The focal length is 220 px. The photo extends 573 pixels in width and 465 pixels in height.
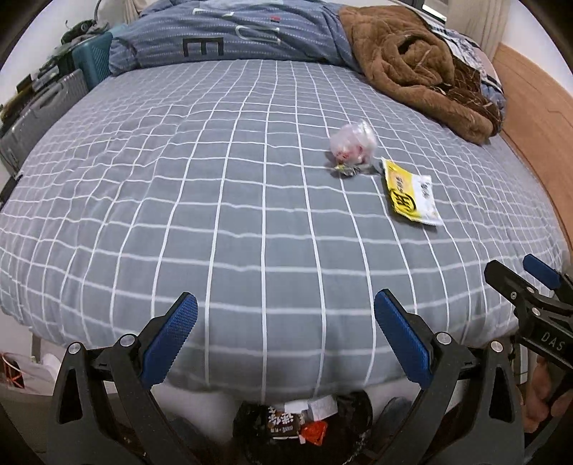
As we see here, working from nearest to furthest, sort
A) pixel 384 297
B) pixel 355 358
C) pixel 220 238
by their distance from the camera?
1. pixel 384 297
2. pixel 355 358
3. pixel 220 238

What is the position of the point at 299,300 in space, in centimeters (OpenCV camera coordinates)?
(1.3, 5.5, 17.8)

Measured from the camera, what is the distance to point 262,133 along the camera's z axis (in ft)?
0.995

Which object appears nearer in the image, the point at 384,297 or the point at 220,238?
the point at 384,297

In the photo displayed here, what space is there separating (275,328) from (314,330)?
32 millimetres

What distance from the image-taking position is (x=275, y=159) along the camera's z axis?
27.6 centimetres

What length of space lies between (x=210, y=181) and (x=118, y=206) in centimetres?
12.1

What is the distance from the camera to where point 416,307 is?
0.593 feet

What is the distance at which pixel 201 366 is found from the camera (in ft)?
0.499

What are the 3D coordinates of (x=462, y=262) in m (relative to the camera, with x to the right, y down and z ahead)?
(0.226, 0.035, 0.212)

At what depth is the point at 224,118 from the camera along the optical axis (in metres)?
0.323

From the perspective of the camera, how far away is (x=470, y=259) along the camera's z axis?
0.712 feet

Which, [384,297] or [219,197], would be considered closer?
[384,297]

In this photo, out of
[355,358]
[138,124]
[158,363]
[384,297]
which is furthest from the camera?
[138,124]

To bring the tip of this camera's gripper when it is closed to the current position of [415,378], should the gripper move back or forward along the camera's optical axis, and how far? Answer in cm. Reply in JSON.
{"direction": "back", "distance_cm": 7.1}

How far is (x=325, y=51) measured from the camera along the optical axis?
0.572 m

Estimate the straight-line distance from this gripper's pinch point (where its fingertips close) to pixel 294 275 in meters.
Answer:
0.059

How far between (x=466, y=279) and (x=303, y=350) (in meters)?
0.218

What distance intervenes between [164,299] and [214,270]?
0.171 ft

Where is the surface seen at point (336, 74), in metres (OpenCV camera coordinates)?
(0.171, -0.529, 0.571)

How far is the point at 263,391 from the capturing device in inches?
6.09

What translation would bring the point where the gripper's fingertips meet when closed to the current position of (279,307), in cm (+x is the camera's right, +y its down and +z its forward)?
(-0.4, 2.5, 4.4)

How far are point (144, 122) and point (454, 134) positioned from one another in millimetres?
779

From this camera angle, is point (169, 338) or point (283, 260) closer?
point (169, 338)

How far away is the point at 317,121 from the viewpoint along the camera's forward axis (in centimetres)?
34.5

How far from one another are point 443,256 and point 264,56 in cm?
79.4

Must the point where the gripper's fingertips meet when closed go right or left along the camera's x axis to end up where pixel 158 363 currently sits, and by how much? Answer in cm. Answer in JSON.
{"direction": "left", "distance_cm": 4.8}
